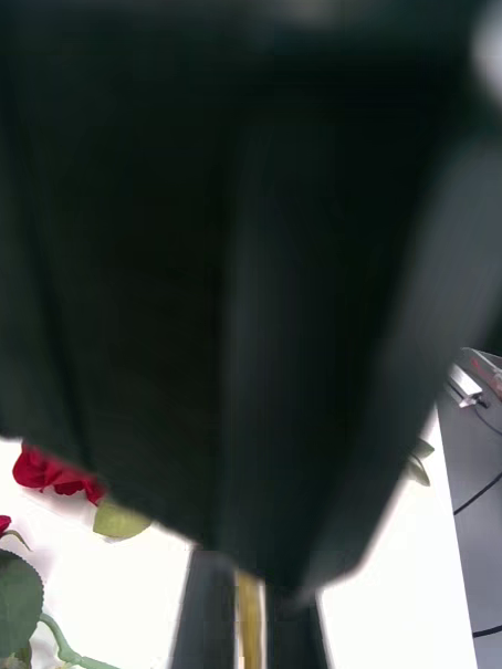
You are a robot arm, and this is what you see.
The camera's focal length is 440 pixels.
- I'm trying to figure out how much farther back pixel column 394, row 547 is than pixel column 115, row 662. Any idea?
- Approximately 16.8 cm
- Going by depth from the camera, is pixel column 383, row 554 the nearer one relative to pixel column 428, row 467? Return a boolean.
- True
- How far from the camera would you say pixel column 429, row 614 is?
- Approximately 40.3 cm
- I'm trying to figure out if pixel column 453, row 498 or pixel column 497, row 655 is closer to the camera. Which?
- Pixel column 497, row 655
